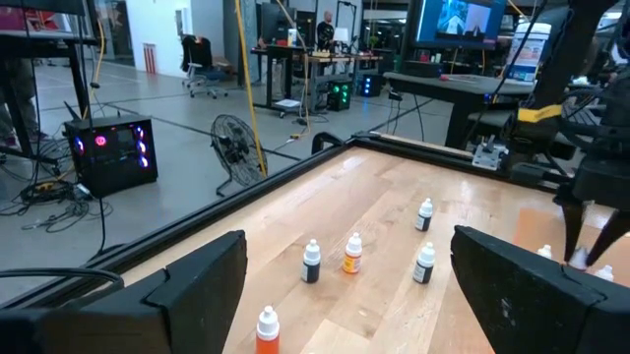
Scanning this photo from top to bottom, which do you reach first, the orange bottle at (268, 328) or the tiny white-capped bottle at (425, 262)?
the tiny white-capped bottle
Suppose a bug flipped the camera feed horizontally. Would the orange bottle at (268, 328) then show up to the right or left of the tiny white-topped bottle at (425, 212)?
right
Which has less clearance from the photo's top edge, the tiny white-capped bottle at (425, 262) or the orange bottle at (268, 328)?
the tiny white-capped bottle
In the camera's view, should the gripper head right or left to get from the orange bottle at (268, 328) to the tiny white-topped bottle at (425, 212)?
right
Suppose the tiny white-capped bottle at (425, 262) were carried across to the other side of the gripper. Would the gripper then be to the right of it, as the camera sees it?
yes
